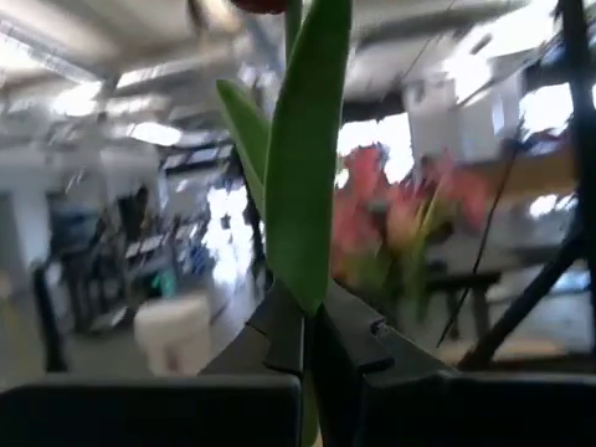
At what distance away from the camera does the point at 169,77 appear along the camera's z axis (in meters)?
4.084

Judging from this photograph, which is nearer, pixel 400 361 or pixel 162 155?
pixel 400 361

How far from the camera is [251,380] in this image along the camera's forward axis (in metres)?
0.036

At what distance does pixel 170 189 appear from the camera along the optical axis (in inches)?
178.23

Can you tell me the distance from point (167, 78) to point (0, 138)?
1752mm

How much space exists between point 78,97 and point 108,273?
1.894 meters

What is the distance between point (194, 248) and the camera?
455.6 cm

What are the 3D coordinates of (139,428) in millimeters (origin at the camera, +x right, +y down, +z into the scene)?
(-14, 19, 35)

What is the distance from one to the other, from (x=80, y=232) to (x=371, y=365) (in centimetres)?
460.9

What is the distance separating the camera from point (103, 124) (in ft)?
13.955

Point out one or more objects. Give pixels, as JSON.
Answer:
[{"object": "stem", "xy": [293, 27]}]

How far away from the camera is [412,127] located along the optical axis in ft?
13.800

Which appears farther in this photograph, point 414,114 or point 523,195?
point 414,114

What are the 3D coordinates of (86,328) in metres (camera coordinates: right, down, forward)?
(-2.161, 1.070, 3.923)

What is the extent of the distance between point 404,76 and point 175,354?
3.436 meters

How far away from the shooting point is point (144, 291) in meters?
4.244

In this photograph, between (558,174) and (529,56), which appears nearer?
(558,174)

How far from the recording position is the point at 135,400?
34 mm
